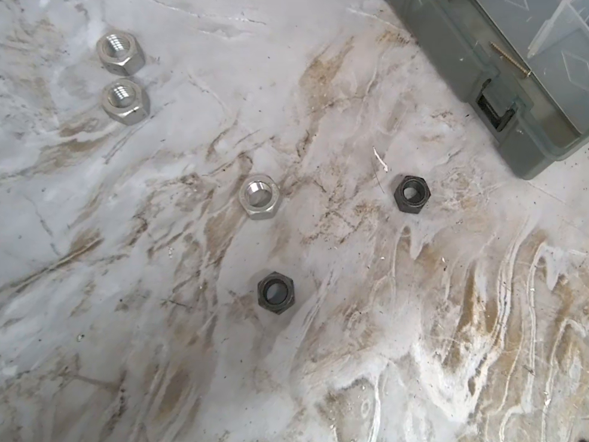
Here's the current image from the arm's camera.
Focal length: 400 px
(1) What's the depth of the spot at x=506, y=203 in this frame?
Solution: about 25.7 centimetres
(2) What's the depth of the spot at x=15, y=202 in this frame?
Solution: about 28.3 centimetres
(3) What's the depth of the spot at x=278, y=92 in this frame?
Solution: about 29.4 centimetres
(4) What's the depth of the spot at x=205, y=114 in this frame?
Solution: about 29.3 centimetres
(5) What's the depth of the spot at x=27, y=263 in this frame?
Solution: about 27.1 centimetres
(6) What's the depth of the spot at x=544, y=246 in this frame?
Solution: about 24.6 centimetres
